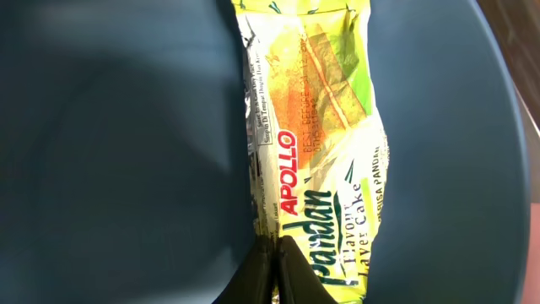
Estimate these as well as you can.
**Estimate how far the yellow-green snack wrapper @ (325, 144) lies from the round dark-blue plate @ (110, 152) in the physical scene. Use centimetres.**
Just about 7.8 centimetres.

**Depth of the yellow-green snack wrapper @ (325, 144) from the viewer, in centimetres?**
About 9.7 centimetres from the camera.

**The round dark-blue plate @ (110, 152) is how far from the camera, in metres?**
That's 0.100 metres.

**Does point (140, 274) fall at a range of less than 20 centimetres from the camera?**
yes

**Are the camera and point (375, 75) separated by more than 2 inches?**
yes

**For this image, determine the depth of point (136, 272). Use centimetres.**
I'd say 10.0 centimetres.

